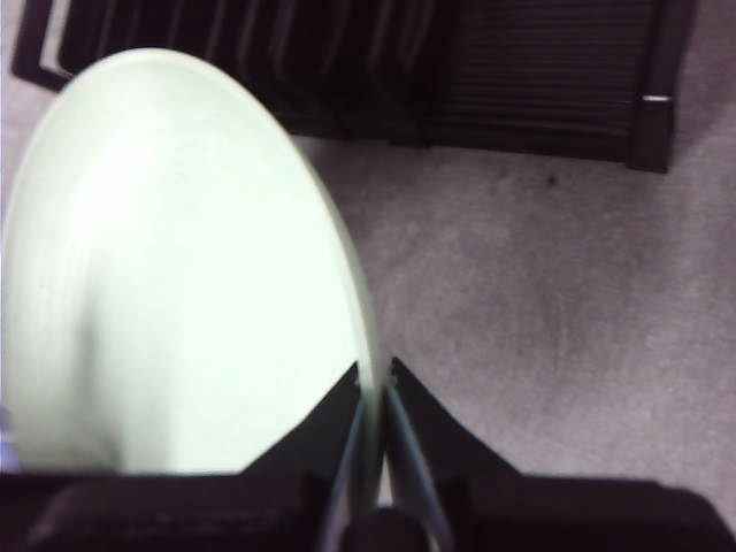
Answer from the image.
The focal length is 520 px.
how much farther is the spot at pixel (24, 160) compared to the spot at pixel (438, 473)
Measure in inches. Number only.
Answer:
4.5
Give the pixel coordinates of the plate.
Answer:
(174, 265)
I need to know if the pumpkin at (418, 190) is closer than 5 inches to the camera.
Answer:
no pumpkin in this image
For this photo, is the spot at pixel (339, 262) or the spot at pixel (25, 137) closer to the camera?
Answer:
spot at pixel (339, 262)
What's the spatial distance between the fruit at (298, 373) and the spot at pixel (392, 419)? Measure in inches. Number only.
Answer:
not visible
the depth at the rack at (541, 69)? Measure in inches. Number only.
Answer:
10.1
